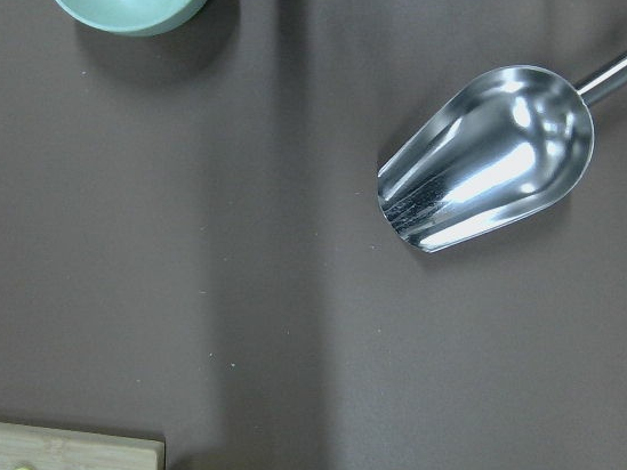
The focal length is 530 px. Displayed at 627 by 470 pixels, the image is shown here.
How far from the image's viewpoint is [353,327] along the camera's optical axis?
0.402m

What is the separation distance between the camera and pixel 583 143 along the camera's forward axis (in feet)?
1.115

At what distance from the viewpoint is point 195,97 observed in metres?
0.415

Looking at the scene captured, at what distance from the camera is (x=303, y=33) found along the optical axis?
1.324 feet

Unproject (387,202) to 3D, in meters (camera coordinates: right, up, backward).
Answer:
(0.055, 0.024, -0.390)

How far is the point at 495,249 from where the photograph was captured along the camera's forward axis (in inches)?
15.23

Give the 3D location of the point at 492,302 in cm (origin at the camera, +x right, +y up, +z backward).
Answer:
(13.2, -5.0, -38.8)

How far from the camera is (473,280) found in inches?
15.34

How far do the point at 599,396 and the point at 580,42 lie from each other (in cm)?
25.6

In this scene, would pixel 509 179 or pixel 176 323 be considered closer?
pixel 509 179

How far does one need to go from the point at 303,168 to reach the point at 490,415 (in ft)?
0.764

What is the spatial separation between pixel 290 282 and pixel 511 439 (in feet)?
0.661

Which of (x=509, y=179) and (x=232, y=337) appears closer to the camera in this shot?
(x=509, y=179)

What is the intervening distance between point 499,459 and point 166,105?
0.372 metres

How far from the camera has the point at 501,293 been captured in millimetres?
387

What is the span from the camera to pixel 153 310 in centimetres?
42.3

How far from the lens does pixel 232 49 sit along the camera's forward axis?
0.411m

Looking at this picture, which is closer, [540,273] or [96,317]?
[540,273]

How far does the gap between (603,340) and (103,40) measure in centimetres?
44.5

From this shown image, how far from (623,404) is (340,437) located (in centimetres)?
20.7

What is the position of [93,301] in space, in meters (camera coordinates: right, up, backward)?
(-0.179, -0.054, -0.429)
